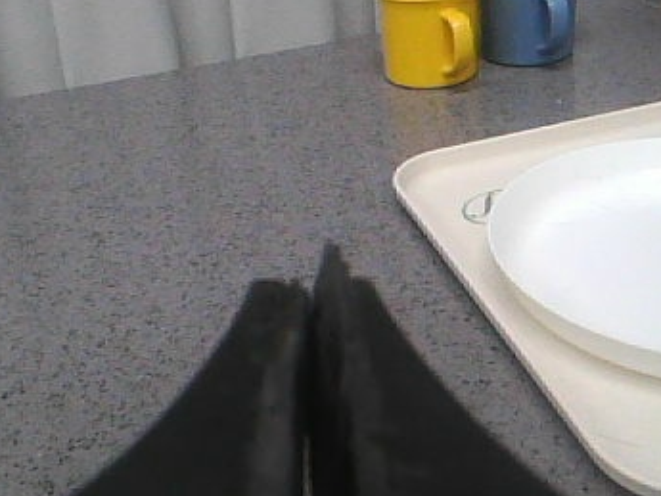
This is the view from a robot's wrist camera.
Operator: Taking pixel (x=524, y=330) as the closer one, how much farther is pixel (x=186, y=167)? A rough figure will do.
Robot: 179 millimetres
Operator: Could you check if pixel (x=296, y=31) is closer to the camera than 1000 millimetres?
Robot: yes
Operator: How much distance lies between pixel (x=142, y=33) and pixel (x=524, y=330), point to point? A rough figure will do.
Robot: 437 millimetres
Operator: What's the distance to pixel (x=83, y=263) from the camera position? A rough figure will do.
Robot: 491 millimetres
